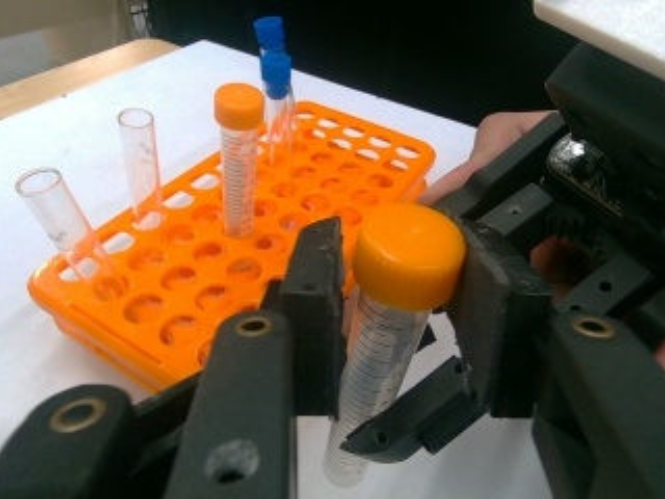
**Question:** Give me the width of the orange cap at pixel [408, 258], please. Use a full sentence.
**Answer:** Side to side, the width of the orange cap at pixel [408, 258] is about 2.1 centimetres.

**Question:** how far apart the orange rack at pixel [198, 273] and the orange cap at pixel [408, 258]
Use a full sentence.
**Answer:** Going straight from the orange rack at pixel [198, 273] to the orange cap at pixel [408, 258] covers 16.3 centimetres.

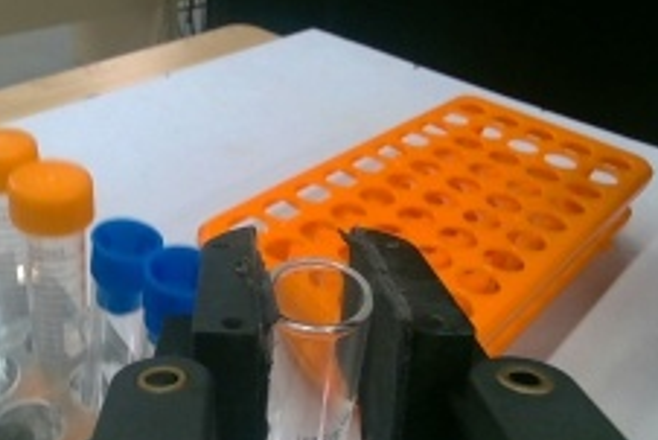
**Question:** how far apart the orange rack at pixel [508, 193] and the orange cap at pixel [50, 182]
Use a full sentence.
**Answer:** Going straight from the orange rack at pixel [508, 193] to the orange cap at pixel [50, 182] covers 24.6 centimetres.

